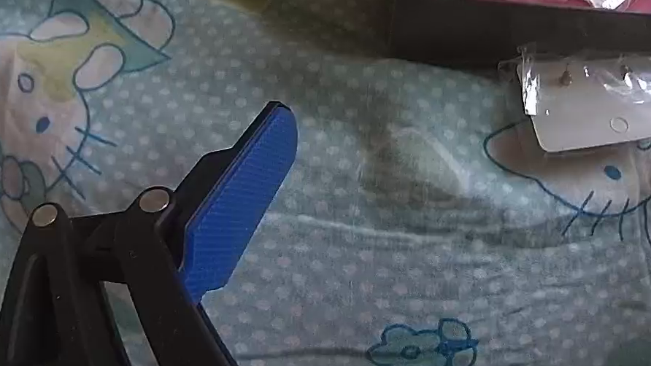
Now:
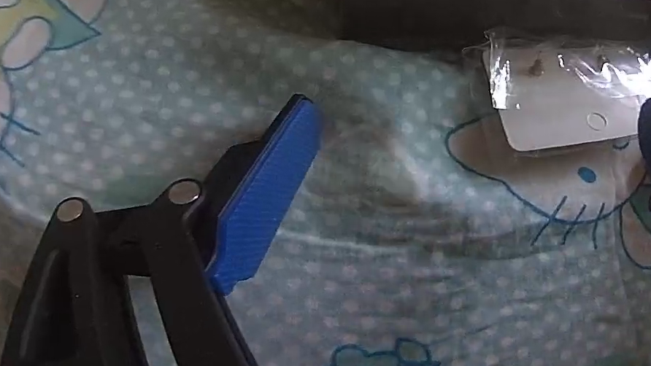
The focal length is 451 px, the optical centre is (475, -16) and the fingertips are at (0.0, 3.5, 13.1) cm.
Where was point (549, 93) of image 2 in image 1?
[576, 100]
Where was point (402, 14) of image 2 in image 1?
[444, 35]
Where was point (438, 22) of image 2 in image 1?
[477, 42]
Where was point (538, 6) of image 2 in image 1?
[567, 28]
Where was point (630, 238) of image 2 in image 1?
out of view
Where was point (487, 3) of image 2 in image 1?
[521, 26]
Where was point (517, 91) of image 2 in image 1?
[547, 99]
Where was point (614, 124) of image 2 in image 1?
[636, 127]
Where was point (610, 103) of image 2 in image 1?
[632, 108]
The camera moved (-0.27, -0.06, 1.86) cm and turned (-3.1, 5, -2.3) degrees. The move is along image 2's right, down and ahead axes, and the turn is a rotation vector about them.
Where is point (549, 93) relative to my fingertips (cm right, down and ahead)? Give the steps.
In image 1: (576, 100)
Lens distortion: too large to triangulate
Depth ≈ 13.9 cm
Right of the camera ≈ 2.4 cm
Down from the camera ≈ 3.5 cm
From the fingertips = (right, down, depth) − fingertips = (2.4, 3.5, 13.9) − (0.0, 3.5, 13.1) = (2.4, 0.0, 0.8) cm
Between the fingers? maybe
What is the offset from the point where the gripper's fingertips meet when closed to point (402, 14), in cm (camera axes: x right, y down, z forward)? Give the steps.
In image 1: (444, 35)
Lens distortion: small
Without the rotation = (444, 35) rotated by (3.1, -5, 2.3) degrees = (403, 9)
Parallax in y = 9 − 14 = -5 px, too small to triangulate
Depth ≈ 13.2 cm
Right of the camera = (x − centre x) × depth ÷ focal length = (402 − 475) × 13.2 ÷ 451 = -2.1 cm
Down from the camera = (y − centre y) × depth ÷ focal length = (14 − (-16)) × 13.2 ÷ 451 = 0.9 cm
From the fingertips = (right, down, depth) − fingertips = (-2.1, 0.9, 13.2) − (0.0, 3.5, 13.1) = (-2.1, -2.6, 0.1) cm
Between the fingers? no
